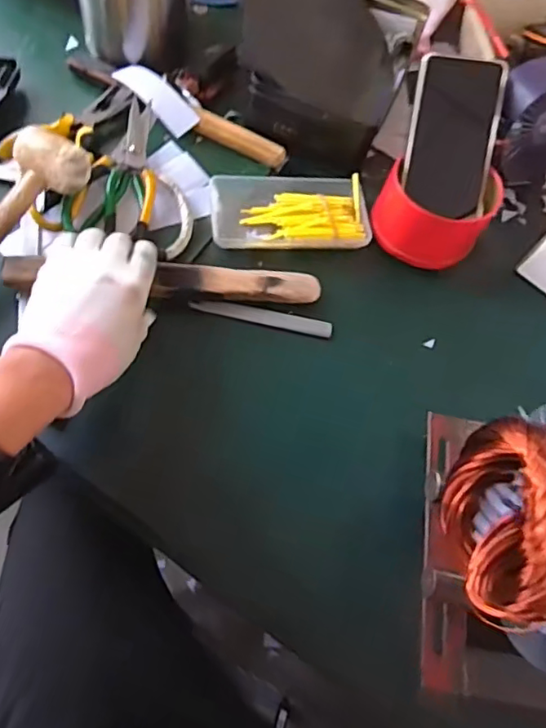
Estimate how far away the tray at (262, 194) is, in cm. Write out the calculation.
Edge pixels: (210, 213), (368, 213)
Physical size: about 15.4 cm
Size in pixels = 368 - 210 = 158 px
Focal length: about 570 px
Depth = focal length * physical size / size in pixels = 570 * 15.4 / 158 = 55.6 cm
